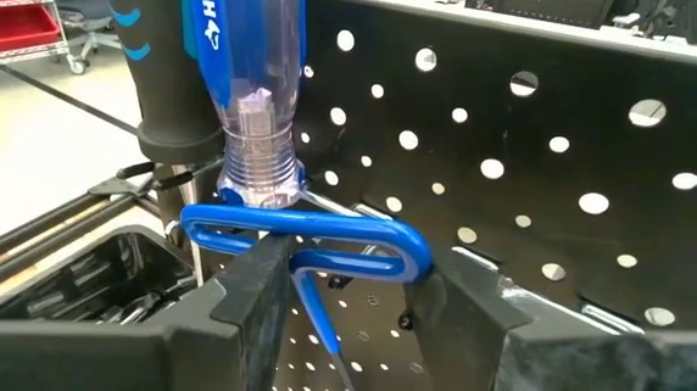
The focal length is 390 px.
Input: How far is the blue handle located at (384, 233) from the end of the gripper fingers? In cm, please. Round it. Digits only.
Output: 3
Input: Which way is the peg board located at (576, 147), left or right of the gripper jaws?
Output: right
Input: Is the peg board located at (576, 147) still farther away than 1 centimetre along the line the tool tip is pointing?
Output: yes
